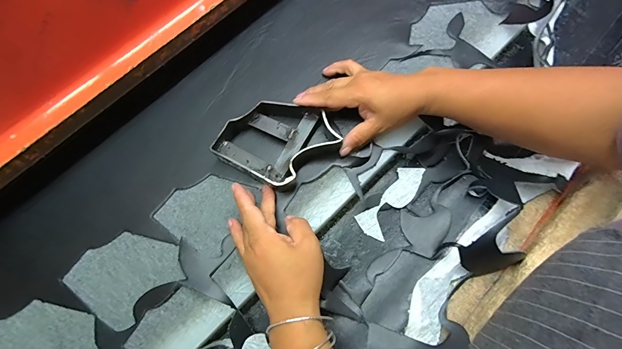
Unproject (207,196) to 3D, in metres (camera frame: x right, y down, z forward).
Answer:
(-0.128, 0.027, 0.375)

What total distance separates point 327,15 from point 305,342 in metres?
0.43

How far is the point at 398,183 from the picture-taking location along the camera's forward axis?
40.6 cm

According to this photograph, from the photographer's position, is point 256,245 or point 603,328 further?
point 256,245

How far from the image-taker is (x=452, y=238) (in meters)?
0.37

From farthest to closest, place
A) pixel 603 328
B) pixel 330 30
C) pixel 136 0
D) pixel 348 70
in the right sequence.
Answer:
1. pixel 330 30
2. pixel 348 70
3. pixel 136 0
4. pixel 603 328

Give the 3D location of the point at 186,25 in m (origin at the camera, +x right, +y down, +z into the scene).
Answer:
(-0.150, -0.181, 0.366)

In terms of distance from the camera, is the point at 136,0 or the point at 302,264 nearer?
the point at 302,264

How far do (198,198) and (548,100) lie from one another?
1.300ft

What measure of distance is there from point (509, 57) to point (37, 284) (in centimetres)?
69.9

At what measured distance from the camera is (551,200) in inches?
14.90

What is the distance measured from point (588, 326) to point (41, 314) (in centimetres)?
49.2

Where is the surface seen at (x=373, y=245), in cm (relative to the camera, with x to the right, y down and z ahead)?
(7.9, 9.0, 38.5)

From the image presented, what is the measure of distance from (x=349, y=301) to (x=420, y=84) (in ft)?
0.88

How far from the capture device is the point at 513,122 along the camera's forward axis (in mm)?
323

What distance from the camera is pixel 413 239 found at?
0.38 metres

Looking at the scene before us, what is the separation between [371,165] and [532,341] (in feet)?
0.75

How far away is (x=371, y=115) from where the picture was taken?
14.19 inches

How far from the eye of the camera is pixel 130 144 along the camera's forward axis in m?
0.43

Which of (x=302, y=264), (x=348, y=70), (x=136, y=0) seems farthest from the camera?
(x=348, y=70)

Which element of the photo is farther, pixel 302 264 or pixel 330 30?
pixel 330 30

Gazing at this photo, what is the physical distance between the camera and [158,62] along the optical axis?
37.3 cm

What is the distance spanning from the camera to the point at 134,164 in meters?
0.41
